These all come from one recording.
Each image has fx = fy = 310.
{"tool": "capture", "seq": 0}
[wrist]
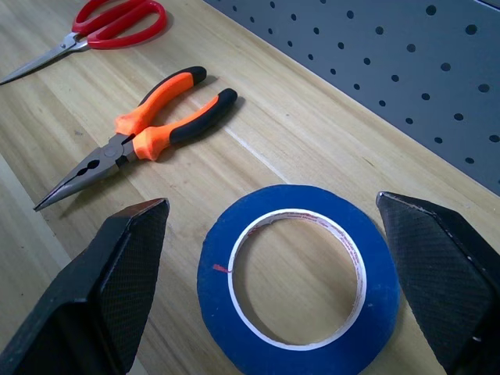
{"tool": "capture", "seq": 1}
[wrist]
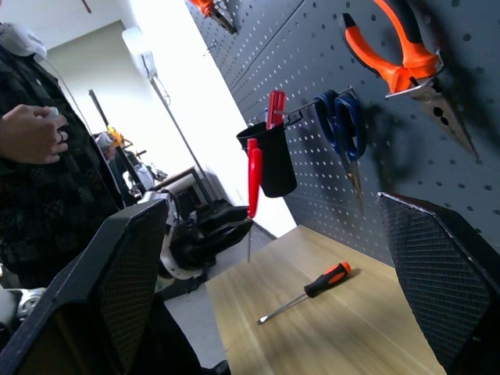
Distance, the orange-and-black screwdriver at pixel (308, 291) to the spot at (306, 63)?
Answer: around 36.0 centimetres
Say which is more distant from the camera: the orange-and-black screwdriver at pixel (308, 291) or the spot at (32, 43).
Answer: the spot at (32, 43)
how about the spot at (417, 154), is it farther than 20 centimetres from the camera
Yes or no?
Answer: yes
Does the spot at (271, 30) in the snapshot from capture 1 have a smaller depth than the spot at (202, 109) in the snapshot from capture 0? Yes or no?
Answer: no
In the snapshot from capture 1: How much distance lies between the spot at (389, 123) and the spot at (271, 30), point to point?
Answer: around 22.6 centimetres
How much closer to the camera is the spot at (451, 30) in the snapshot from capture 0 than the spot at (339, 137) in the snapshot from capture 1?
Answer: 18.5 centimetres
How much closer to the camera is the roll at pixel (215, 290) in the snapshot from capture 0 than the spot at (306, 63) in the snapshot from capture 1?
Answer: 22.5 centimetres
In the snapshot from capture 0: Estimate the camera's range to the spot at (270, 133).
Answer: around 23.6 centimetres
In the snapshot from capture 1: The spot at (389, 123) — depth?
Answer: around 31.9 centimetres
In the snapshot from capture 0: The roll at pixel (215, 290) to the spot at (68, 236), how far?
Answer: around 10.4 centimetres
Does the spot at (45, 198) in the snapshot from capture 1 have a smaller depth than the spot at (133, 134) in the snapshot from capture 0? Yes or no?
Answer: no
